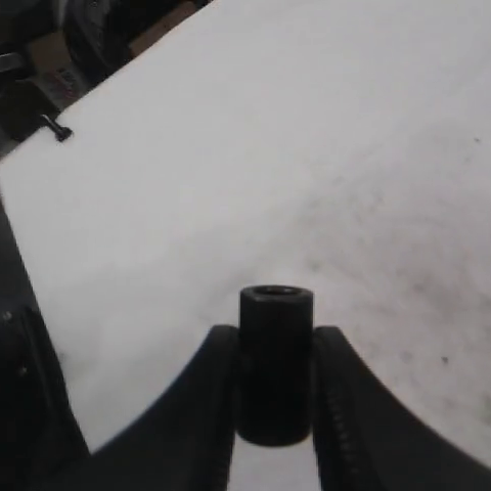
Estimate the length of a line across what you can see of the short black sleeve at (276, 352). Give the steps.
Physical size ≈ 3.4 cm
Endpoints: (276, 285), (276, 446)
Size in pixels = 446 − 285 = 161 px
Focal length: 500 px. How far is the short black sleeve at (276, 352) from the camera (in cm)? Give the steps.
Depth = focal length × physical size / size in pixels = 500 × 3.4 / 161 = 10.6 cm
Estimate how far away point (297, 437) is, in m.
0.108
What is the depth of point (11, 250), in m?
0.582
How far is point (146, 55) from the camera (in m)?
0.709
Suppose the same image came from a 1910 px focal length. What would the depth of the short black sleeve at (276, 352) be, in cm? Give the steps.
Depth = focal length × physical size / size in pixels = 1910 × 3.4 / 161 = 40.3 cm
